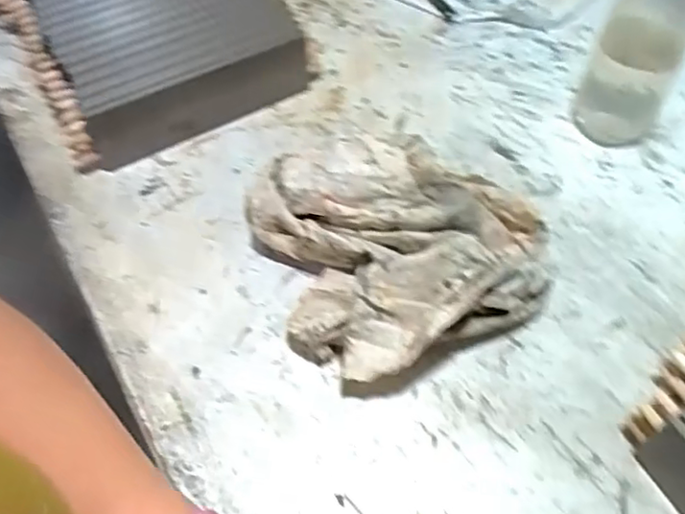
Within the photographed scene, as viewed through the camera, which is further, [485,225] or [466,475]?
[485,225]

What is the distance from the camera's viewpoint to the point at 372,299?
0.44 meters

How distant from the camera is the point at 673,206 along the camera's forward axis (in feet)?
1.79

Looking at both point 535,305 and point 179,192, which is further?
point 179,192

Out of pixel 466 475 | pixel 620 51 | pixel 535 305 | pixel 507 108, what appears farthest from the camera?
pixel 507 108

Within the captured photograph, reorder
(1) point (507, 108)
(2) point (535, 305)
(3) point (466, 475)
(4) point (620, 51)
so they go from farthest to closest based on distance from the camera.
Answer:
(1) point (507, 108) > (4) point (620, 51) > (2) point (535, 305) > (3) point (466, 475)

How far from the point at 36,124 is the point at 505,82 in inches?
18.36

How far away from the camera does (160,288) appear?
522mm

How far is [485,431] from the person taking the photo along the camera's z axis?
44.3 cm

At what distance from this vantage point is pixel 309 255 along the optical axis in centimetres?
50.3

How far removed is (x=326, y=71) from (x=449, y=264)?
0.31 meters

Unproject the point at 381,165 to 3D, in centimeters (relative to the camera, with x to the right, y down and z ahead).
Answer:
(2.9, -6.6, 46.3)

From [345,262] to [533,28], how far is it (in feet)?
1.28

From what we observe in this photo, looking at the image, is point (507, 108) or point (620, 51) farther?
point (507, 108)

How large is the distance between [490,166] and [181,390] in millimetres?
331

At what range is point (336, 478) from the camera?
1.398 feet

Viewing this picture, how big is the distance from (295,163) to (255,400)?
0.617 ft

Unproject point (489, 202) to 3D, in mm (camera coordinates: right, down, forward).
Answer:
(116, -43, 496)

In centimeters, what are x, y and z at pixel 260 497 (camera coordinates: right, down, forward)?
(-5.3, 15.7, 42.4)

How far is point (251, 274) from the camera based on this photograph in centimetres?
52.6

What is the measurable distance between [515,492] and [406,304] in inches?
5.65

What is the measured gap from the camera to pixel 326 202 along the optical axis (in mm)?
479

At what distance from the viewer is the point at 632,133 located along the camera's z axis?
1.922 feet
